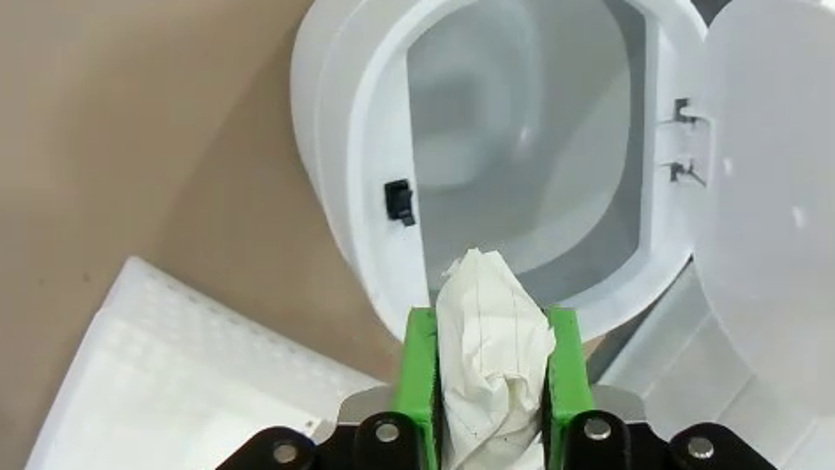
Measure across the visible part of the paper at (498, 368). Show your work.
True size ≈ 2.1 cm
Edges: (441, 372), (547, 366)
Size in the image = √((547 - 441)² + (372 - 366)²) = 106 px
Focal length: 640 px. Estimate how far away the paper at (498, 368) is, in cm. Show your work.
Depth = focal length · true size / size in the image = 640 · 2.1 / 106 = 12.7 cm
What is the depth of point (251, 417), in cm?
32.3
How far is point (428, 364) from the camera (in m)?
0.12
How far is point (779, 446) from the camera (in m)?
1.18
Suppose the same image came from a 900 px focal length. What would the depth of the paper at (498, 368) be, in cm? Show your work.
Depth = focal length · true size / size in the image = 900 · 2.1 / 106 = 17.8 cm
